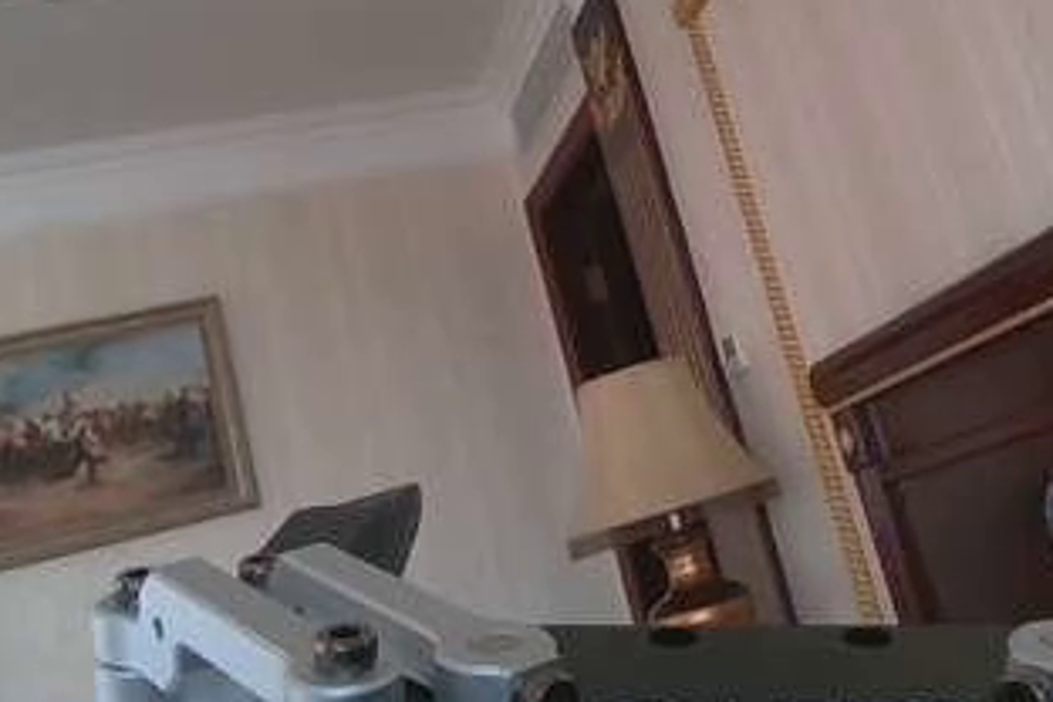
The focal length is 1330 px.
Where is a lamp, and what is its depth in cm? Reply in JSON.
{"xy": [663, 453], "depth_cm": 256.5}
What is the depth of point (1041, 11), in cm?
169.5
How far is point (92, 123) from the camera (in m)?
3.677
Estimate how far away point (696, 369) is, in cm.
298.2
